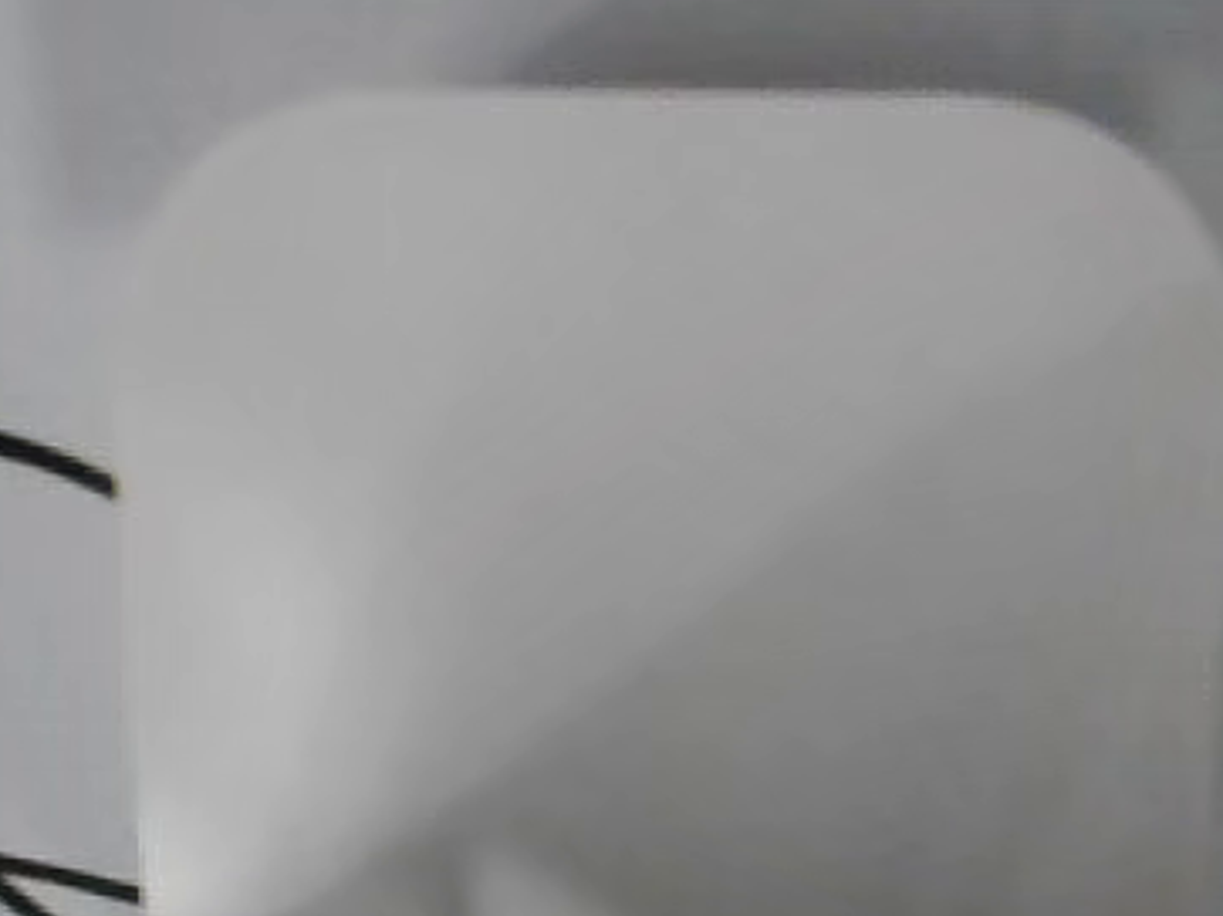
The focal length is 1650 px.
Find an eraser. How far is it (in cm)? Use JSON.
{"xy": [687, 731], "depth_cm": 9.1}
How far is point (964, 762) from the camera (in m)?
0.090
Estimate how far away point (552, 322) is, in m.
0.087
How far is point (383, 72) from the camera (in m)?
0.111
